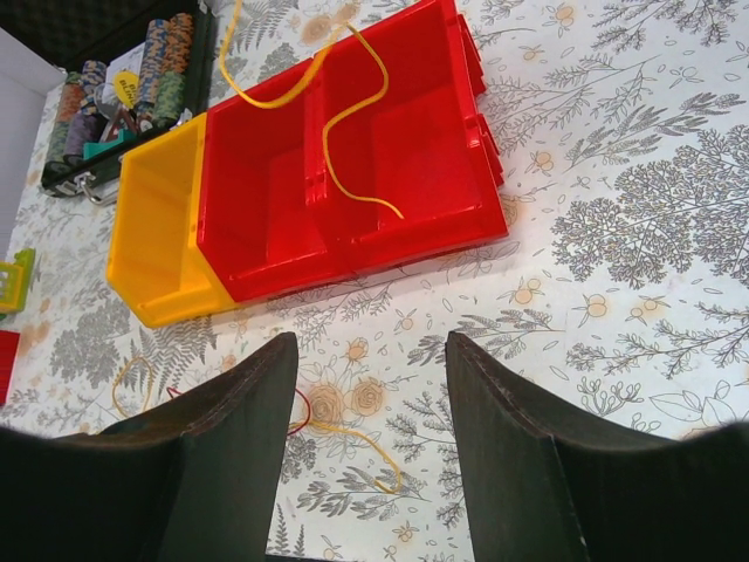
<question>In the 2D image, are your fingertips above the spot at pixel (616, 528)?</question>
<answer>Yes.</answer>
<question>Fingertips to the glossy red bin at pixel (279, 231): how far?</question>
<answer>~319 mm.</answer>
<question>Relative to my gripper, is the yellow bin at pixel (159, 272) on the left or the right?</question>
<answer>Left.</answer>
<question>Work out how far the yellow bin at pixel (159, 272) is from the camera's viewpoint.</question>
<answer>~478 mm.</answer>
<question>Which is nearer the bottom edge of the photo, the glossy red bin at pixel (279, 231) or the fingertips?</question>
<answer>The fingertips.</answer>
